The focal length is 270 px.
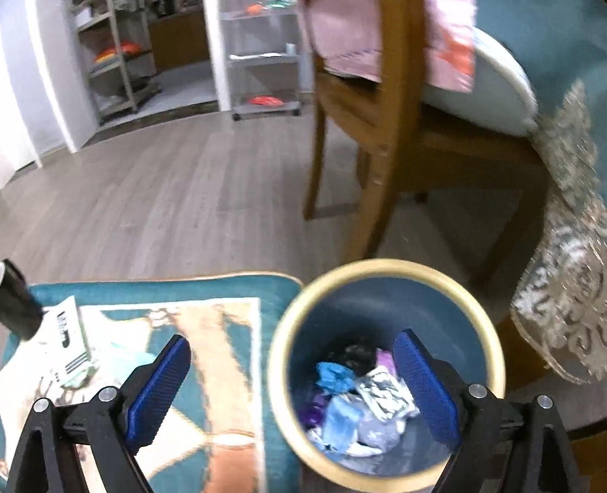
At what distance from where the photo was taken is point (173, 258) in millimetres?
664

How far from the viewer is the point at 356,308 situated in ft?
1.183

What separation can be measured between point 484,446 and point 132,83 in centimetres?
250.0

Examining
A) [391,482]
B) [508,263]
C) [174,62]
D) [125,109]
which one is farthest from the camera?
[174,62]

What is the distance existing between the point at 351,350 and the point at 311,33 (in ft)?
1.910

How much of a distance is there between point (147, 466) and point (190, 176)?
36.26 inches

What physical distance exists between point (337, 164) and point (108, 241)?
821 mm

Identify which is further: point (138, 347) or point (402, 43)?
point (138, 347)

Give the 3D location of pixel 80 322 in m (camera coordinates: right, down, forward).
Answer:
(-0.316, 0.103, 0.278)

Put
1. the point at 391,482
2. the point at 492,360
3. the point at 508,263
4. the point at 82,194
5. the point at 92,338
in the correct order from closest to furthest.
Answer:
the point at 391,482 → the point at 492,360 → the point at 92,338 → the point at 508,263 → the point at 82,194

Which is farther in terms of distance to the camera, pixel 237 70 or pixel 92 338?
pixel 237 70

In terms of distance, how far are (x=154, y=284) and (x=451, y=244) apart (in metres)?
0.725

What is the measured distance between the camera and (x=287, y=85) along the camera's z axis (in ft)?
4.121

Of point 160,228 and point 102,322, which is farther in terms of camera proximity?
point 160,228

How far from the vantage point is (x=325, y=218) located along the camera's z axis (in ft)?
2.478

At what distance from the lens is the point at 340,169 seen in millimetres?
920

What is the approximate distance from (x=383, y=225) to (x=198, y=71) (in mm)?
2972

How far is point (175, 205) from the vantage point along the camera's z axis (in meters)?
0.809

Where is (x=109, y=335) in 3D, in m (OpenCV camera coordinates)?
(-0.257, 0.116, 0.281)

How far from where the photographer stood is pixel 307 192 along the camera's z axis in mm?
698

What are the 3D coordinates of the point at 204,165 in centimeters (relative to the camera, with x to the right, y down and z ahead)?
(-37.7, -31.4, 96.3)

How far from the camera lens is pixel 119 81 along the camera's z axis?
165.0 cm

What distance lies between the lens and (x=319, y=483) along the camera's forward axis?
1.098 feet
